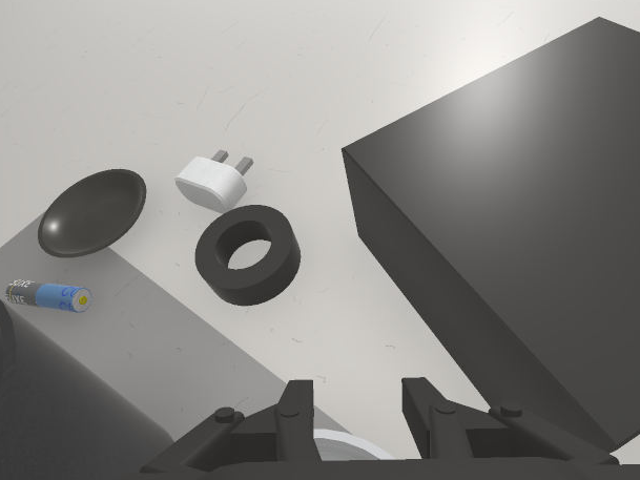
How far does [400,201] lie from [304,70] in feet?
0.758

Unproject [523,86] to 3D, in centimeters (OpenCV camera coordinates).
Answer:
(8.8, -6.7, 17.8)

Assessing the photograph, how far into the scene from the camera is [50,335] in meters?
0.230

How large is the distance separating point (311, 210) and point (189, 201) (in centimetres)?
8.8

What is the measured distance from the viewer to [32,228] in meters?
0.289

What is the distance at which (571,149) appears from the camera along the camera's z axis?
15.3cm

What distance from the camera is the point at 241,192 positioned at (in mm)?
257

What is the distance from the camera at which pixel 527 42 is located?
12.02 inches

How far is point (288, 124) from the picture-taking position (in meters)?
0.303

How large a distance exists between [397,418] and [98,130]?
1.091 ft

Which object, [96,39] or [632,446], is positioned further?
[96,39]

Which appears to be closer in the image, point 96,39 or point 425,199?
point 425,199

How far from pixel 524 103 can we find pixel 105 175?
0.871 feet

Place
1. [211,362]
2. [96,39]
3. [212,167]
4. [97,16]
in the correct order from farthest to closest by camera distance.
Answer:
1. [97,16]
2. [96,39]
3. [212,167]
4. [211,362]

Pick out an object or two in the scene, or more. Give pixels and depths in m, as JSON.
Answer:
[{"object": "plug", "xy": [213, 182], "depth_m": 0.244}, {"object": "bowl", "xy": [93, 213], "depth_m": 0.279}, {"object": "battery", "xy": [48, 295], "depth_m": 0.230}, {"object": "box", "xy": [578, 227], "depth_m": 0.133}]

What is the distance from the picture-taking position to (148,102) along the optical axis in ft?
1.183

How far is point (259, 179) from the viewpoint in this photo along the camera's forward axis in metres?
0.275

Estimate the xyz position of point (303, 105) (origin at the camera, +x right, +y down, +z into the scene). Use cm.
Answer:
(-1.3, -10.4, 31.3)
